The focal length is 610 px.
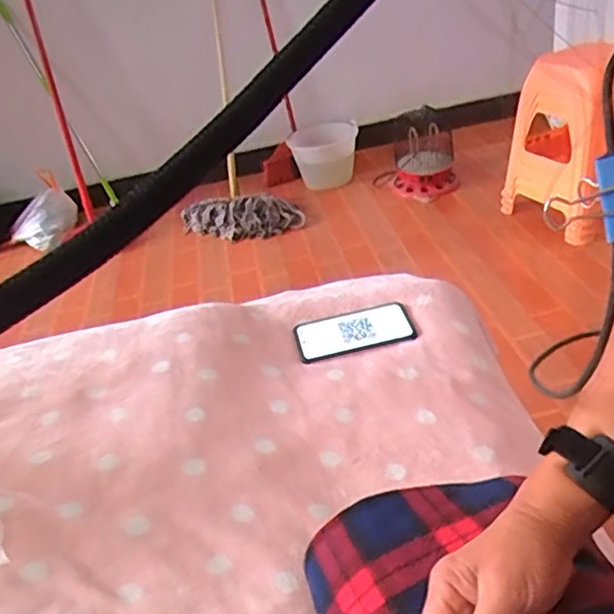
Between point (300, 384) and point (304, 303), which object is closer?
point (300, 384)

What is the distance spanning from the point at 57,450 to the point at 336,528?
0.366 metres

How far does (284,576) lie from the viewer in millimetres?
569

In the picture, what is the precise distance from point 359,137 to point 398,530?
6.823 ft

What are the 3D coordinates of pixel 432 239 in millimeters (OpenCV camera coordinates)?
(436, -234, 2106)

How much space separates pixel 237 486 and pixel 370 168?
6.356 ft

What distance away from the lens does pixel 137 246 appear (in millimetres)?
2022

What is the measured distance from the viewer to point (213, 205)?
2.238 metres

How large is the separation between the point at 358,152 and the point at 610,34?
93.5 cm

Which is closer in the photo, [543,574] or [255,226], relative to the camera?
[543,574]

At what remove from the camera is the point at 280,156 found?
252.2cm

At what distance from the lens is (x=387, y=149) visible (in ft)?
7.902

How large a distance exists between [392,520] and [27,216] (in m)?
2.269

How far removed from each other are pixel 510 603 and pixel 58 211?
2.407m

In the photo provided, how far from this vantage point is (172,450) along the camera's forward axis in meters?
0.683

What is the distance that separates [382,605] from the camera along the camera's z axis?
0.449m

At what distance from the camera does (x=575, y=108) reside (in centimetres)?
180.3

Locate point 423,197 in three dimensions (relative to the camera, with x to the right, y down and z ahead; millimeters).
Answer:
(424, -401, 2206)

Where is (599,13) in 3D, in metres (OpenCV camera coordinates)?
(0.960, -0.966, 1.991)

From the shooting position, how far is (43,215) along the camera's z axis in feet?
7.683

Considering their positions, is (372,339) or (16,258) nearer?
(372,339)

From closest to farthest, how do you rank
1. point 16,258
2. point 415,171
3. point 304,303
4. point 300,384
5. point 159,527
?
point 159,527 < point 300,384 < point 304,303 < point 415,171 < point 16,258

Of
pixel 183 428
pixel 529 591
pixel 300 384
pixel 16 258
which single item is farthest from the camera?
pixel 16 258
